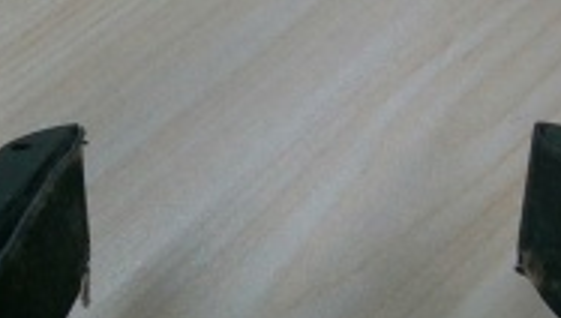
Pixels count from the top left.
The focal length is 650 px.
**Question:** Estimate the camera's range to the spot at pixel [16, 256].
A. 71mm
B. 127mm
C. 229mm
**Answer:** A.

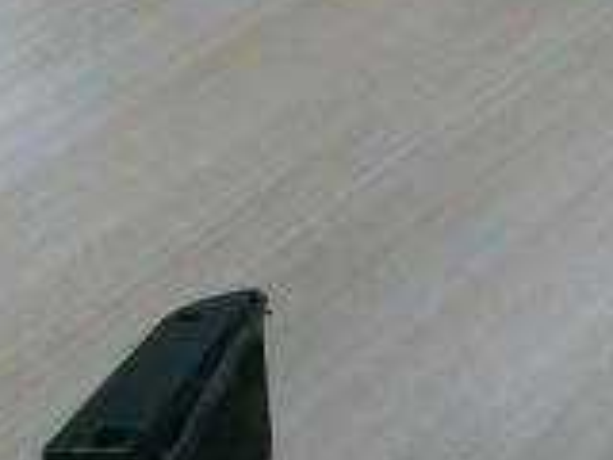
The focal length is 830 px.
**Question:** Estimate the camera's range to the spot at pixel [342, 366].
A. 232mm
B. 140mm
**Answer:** B.

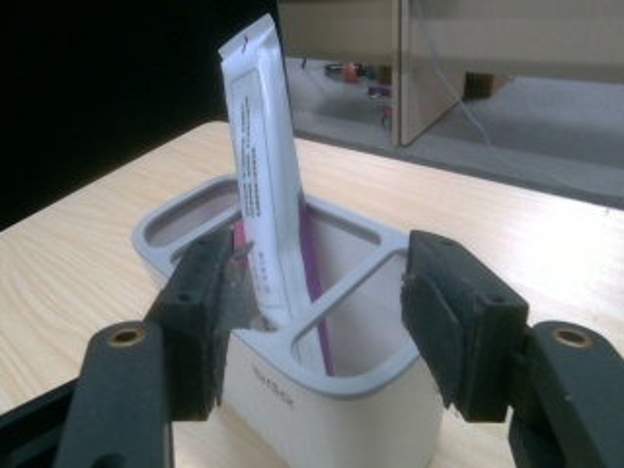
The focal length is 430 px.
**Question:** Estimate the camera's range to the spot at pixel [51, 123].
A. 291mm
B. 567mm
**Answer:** B.

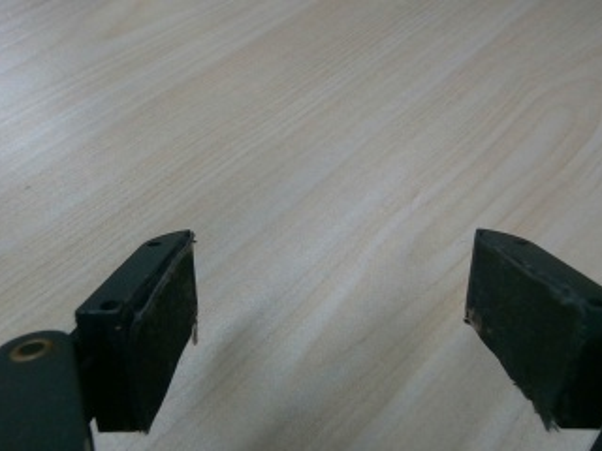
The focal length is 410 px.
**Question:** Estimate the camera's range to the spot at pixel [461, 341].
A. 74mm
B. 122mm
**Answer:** B.

